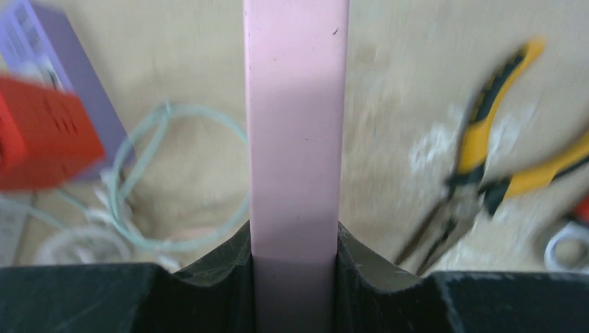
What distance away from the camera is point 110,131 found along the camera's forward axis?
24.4 centimetres

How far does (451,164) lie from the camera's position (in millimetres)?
197

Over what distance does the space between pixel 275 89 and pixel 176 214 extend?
203 millimetres

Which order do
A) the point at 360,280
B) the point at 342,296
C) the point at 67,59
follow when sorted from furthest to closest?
1. the point at 67,59
2. the point at 342,296
3. the point at 360,280

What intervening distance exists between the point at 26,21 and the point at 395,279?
0.33 meters

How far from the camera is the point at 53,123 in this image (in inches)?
7.78

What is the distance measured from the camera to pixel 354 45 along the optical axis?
0.21 m

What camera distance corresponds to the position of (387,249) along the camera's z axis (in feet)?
0.69

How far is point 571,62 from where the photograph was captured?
179 millimetres

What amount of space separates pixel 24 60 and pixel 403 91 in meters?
0.30

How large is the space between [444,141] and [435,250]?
0.07 m

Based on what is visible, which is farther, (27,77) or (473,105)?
(27,77)

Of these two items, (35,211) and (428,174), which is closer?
(428,174)

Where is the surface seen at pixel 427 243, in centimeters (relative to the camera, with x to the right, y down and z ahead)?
(8.6, 4.9, 20.2)

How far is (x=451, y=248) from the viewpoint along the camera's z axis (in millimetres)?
199

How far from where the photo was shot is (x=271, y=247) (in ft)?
0.30

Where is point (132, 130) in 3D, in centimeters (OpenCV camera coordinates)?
(-14.4, -3.5, 25.7)

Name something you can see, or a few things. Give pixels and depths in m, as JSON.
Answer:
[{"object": "pink bar-shaped socket", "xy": [294, 125], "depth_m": 0.084}]
